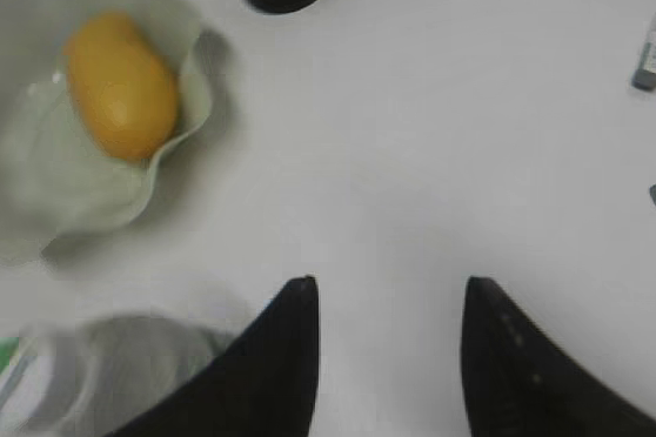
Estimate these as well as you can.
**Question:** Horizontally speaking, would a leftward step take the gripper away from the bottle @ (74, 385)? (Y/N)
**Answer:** N.

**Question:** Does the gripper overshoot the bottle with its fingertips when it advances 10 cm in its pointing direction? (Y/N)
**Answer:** Y.

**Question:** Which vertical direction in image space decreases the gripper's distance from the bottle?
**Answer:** Down.

